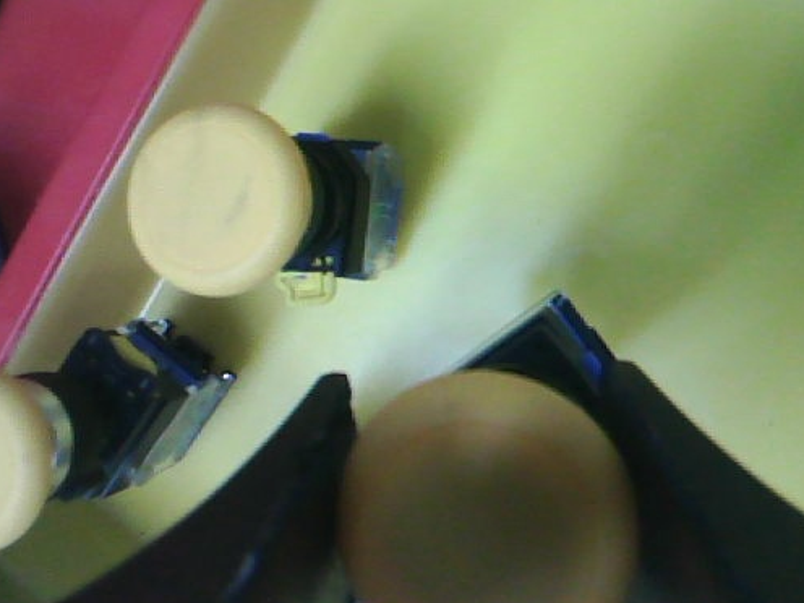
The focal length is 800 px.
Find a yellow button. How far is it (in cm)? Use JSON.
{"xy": [221, 190], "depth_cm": 16.2}
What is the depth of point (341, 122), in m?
0.237
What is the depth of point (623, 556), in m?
0.090
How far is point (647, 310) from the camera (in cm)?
21.5
